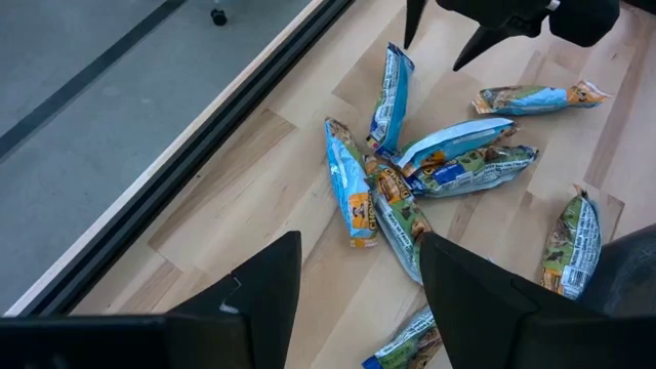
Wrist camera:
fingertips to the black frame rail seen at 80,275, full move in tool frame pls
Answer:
0.214 m left; 0.102 m down; 0.129 m forward.
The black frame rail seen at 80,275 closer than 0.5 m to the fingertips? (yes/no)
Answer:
Yes.
